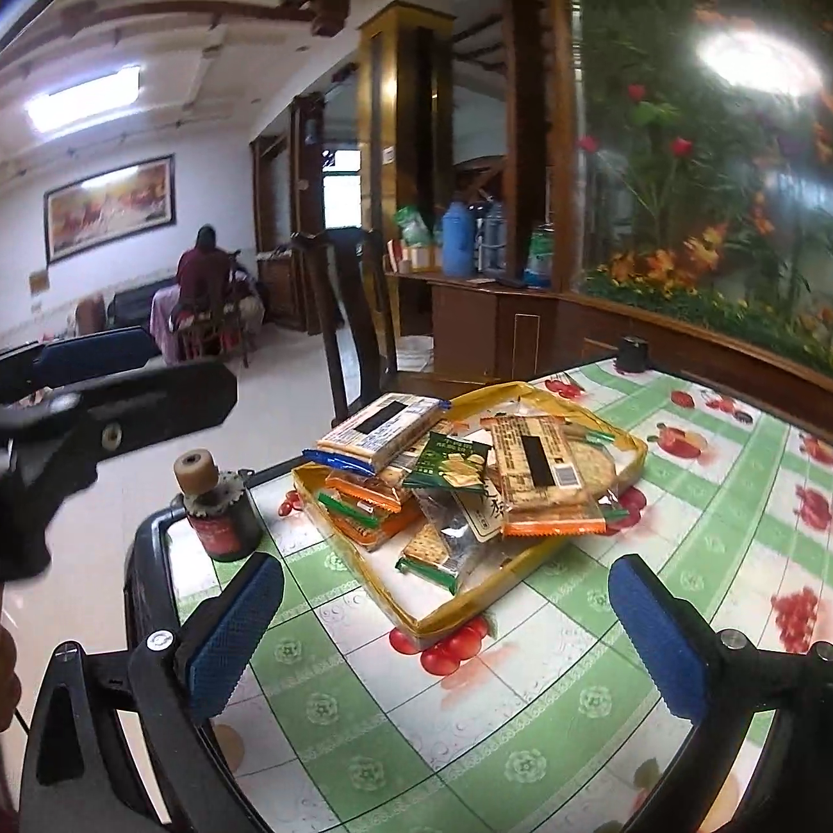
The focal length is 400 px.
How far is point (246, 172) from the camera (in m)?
3.62
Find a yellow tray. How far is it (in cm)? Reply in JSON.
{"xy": [520, 556], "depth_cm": 24.4}
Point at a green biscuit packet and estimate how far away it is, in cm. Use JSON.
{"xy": [452, 464], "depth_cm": 26.6}
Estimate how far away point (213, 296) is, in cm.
245.8
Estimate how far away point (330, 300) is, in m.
0.90
